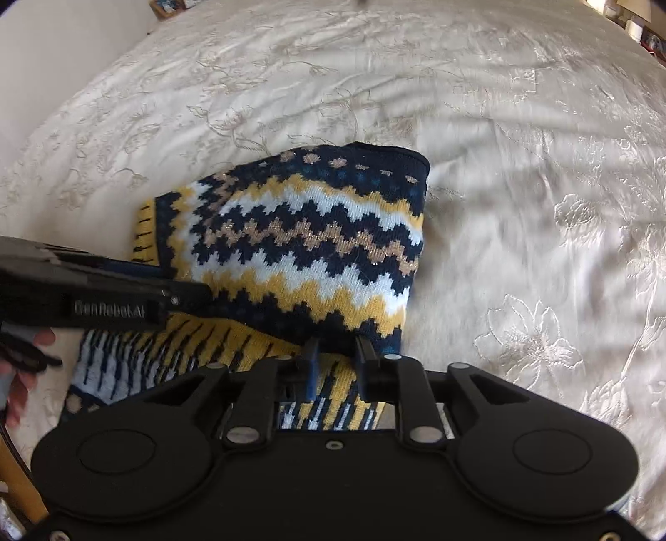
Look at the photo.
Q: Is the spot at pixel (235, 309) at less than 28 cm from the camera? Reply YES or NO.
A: YES
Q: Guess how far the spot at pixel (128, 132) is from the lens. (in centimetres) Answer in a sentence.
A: Seen from the camera, the spot at pixel (128, 132) lies at a depth of 33.6 cm.
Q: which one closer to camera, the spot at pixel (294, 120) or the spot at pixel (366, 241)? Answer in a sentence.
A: Between the spot at pixel (294, 120) and the spot at pixel (366, 241), the one closer to the camera is the spot at pixel (366, 241).
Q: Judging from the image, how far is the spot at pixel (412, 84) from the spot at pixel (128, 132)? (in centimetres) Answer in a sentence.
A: The spot at pixel (412, 84) and the spot at pixel (128, 132) sit about 37.8 cm from each other.
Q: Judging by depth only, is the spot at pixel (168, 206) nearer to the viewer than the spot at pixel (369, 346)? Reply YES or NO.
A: NO
